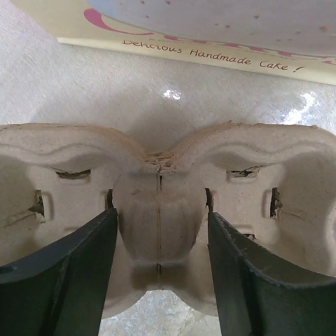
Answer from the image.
How far from the tips of my gripper is the brown moulded-pulp two-cup carrier at 284,181?
A) 84 millimetres B) 49 millimetres
=> A
